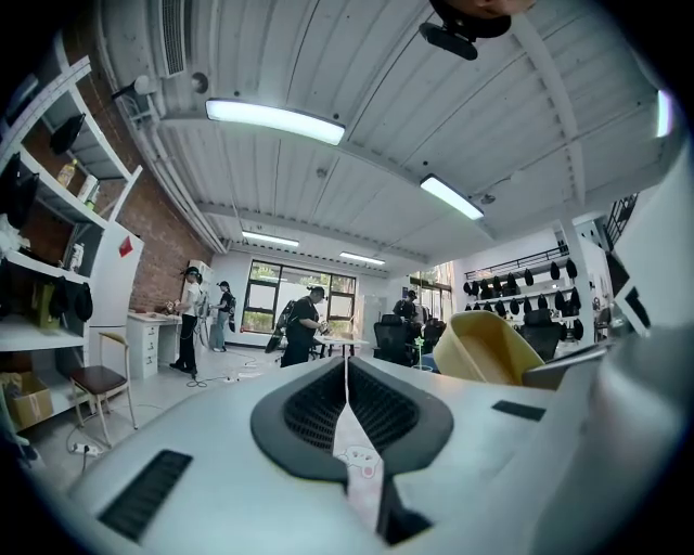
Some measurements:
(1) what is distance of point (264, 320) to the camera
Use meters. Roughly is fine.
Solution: 4.77 m
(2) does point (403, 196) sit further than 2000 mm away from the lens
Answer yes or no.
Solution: yes
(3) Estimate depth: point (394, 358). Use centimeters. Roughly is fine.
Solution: 226 cm
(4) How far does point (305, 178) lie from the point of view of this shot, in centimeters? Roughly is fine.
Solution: 217 cm
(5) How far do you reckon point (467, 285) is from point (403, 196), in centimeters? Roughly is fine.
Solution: 205 cm
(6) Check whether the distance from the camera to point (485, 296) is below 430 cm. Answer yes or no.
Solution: yes
